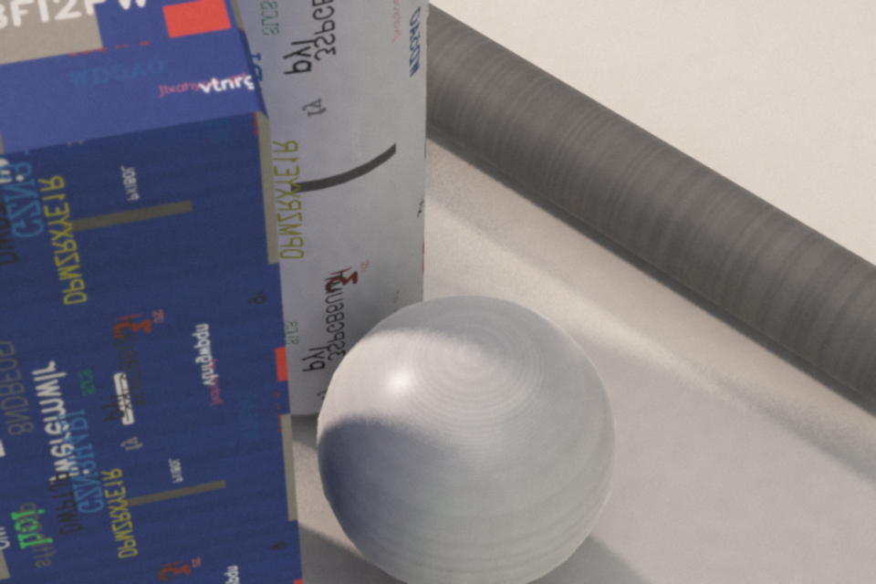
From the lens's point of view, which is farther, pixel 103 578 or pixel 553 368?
pixel 553 368

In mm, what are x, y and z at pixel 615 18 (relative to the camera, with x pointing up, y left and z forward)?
(68, -44, 478)

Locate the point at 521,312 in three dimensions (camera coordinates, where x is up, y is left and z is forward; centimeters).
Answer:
(-0.4, -1.5, 35.4)

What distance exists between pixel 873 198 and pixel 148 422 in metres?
0.248

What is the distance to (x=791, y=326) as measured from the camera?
1.306 feet

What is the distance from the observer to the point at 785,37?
0.475 m

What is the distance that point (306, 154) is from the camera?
335 millimetres

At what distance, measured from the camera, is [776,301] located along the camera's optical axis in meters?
0.398

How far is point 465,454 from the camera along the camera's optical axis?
335mm

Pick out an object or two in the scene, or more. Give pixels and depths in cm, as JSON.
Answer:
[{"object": "ball", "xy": [466, 443], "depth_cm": 33.5}]

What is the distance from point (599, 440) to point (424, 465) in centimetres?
3.4

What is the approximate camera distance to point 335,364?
385 mm

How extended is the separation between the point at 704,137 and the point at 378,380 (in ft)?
0.466

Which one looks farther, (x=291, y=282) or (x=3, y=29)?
(x=291, y=282)

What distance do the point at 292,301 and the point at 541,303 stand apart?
75mm

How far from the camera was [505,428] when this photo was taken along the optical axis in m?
0.336

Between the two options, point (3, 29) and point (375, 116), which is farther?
point (375, 116)

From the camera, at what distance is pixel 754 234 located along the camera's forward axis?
40.2 centimetres
